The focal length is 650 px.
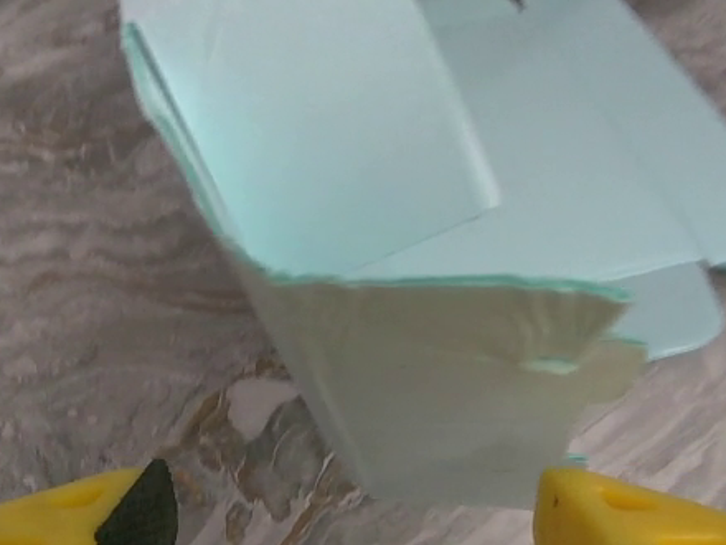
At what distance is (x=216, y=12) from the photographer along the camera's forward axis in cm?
9.0

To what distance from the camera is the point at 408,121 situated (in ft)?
0.290

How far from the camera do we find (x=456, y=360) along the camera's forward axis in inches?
3.19

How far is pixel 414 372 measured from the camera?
0.086 meters

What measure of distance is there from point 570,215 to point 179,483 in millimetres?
153

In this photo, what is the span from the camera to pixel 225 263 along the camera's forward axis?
219 millimetres

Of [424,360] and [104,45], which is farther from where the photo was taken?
[104,45]

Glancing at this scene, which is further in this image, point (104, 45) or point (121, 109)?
point (104, 45)

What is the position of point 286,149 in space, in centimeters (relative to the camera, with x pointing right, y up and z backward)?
(-1.1, 1.8, -9.2)

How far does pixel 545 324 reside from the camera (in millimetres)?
71

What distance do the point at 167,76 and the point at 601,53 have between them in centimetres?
24.9

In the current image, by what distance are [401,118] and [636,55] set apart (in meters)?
0.241

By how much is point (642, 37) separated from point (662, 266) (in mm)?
138

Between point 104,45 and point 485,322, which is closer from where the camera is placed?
point 485,322

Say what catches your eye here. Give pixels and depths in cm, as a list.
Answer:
- half-raised panels [348,162]: 9.1 cm

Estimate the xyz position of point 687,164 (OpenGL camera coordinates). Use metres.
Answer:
(0.119, 0.040, -0.241)

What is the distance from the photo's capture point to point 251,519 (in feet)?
0.540

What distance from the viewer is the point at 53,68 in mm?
298
